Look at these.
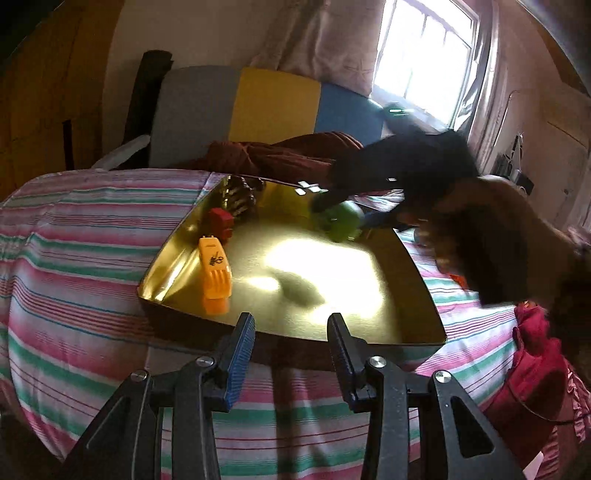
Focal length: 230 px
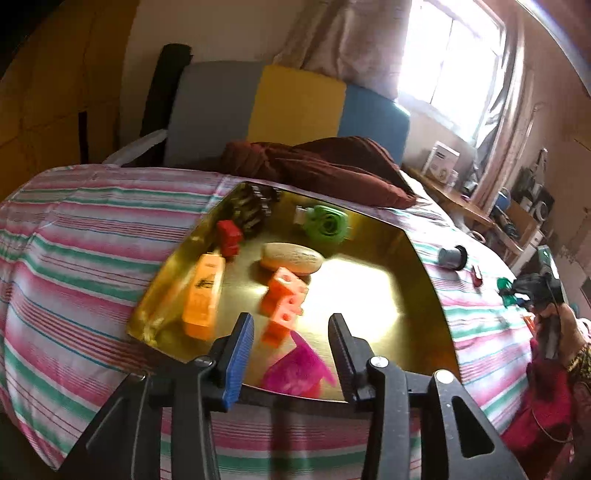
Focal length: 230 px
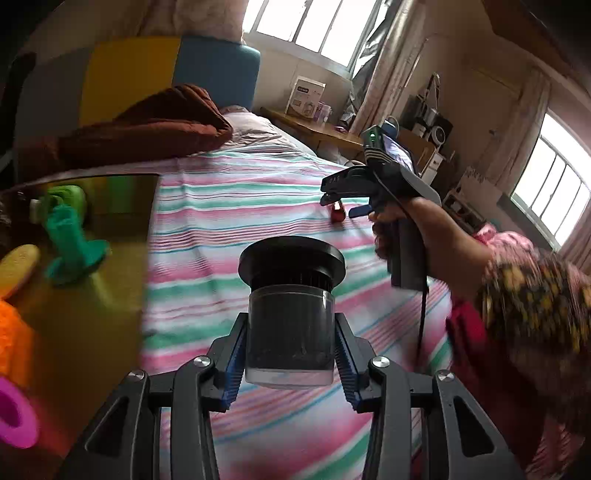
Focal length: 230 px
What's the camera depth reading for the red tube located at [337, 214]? about 14.0 inches
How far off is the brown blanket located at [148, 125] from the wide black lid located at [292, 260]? about 15.9 inches
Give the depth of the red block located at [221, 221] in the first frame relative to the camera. about 10.4 inches
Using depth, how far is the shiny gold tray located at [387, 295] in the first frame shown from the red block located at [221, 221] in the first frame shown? about 9.4 inches
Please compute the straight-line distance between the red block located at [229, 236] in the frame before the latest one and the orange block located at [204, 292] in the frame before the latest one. about 3.3 inches
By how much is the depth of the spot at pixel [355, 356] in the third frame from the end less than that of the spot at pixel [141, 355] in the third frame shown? 1.9 inches
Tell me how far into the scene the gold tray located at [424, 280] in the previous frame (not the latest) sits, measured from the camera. about 9.9 inches
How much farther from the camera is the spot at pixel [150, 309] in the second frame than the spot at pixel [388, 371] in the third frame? 3.6 inches
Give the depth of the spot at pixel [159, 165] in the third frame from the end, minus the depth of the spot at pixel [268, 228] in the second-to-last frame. 20.9 inches
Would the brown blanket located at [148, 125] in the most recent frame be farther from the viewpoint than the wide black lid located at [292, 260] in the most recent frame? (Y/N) Y
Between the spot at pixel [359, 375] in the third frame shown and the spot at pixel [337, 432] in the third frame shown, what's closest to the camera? the spot at pixel [359, 375] in the third frame shown
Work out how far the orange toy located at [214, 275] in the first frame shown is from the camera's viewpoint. about 7.6 inches
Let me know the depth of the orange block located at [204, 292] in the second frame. about 6.8 inches
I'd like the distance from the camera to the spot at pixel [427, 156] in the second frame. about 48.5 inches
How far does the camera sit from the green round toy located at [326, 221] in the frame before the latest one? about 12.3 inches
